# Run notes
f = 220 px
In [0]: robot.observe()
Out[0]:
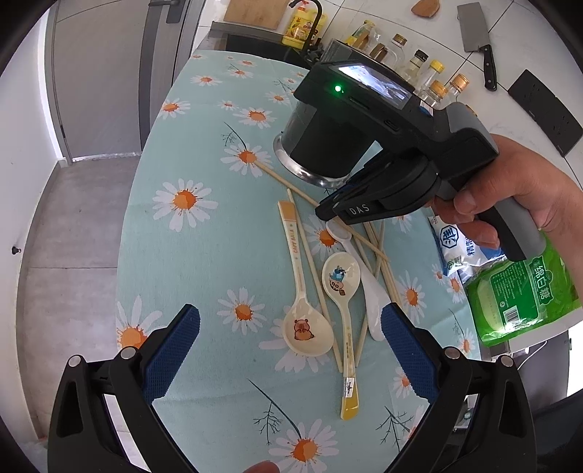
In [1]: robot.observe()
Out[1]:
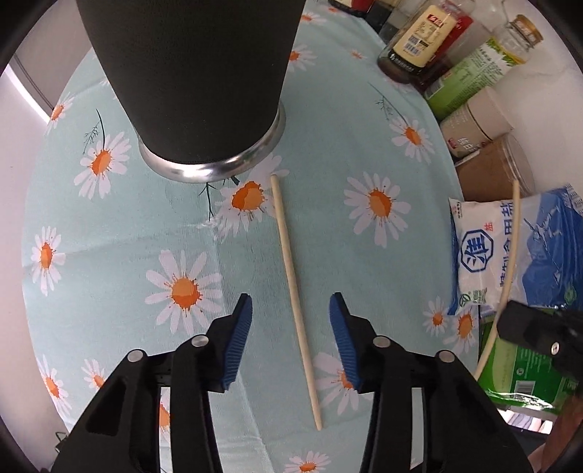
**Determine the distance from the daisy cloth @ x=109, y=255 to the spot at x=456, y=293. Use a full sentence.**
The Euclidean distance from the daisy cloth @ x=109, y=255 to the spot at x=456, y=293 measures 29.2 centimetres.

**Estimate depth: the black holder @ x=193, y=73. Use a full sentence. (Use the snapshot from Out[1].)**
The camera sees the black holder @ x=193, y=73 at a depth of 6.3 centimetres.

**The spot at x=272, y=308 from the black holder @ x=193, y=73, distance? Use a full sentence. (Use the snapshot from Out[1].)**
Measured in 3D, the distance from the spot at x=272, y=308 to the black holder @ x=193, y=73 is 13.4 centimetres.

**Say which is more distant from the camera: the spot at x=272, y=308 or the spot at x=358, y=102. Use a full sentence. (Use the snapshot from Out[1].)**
Of the spot at x=272, y=308 and the spot at x=358, y=102, the one with the larger depth is the spot at x=358, y=102.

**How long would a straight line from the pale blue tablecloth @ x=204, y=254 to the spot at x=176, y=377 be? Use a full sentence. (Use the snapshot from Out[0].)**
The real-world distance between the pale blue tablecloth @ x=204, y=254 and the spot at x=176, y=377 is approximately 10.1 centimetres.

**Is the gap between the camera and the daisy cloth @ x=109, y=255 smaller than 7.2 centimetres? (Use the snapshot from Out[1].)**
no

